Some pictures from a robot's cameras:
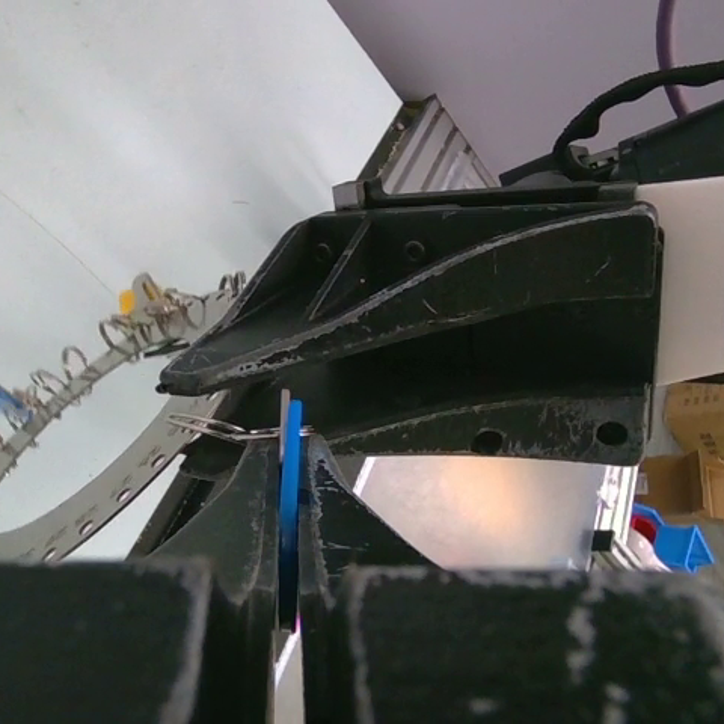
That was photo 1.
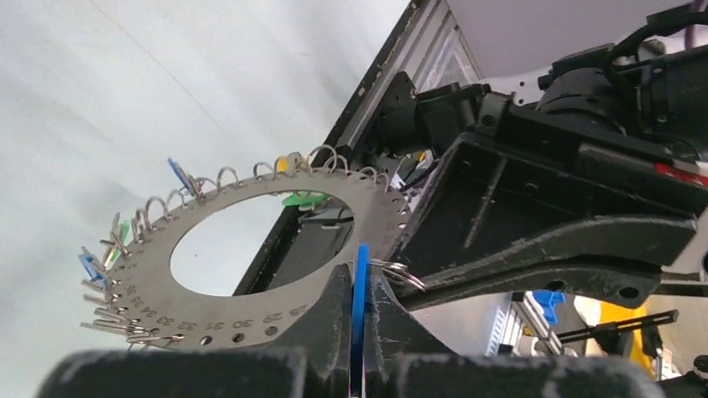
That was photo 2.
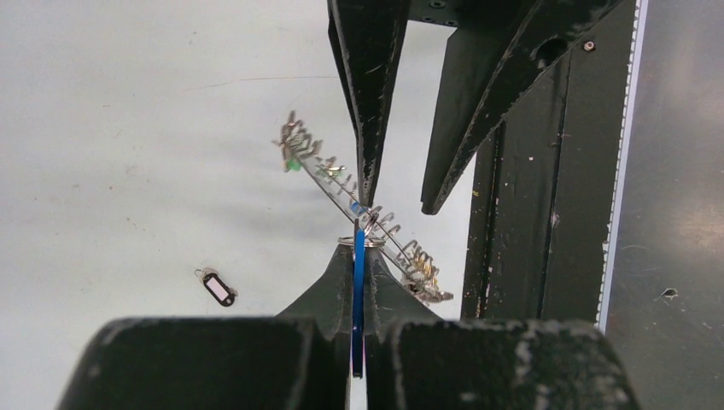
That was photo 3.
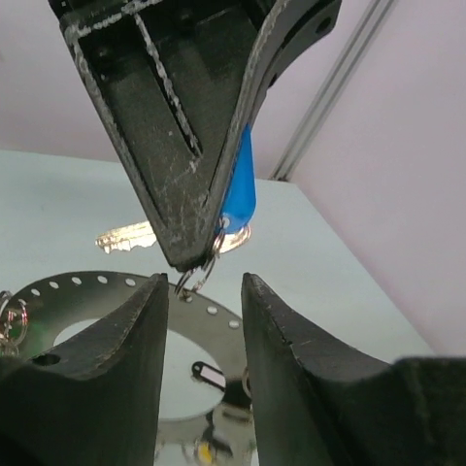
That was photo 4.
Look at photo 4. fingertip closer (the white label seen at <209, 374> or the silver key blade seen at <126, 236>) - The silver key blade.
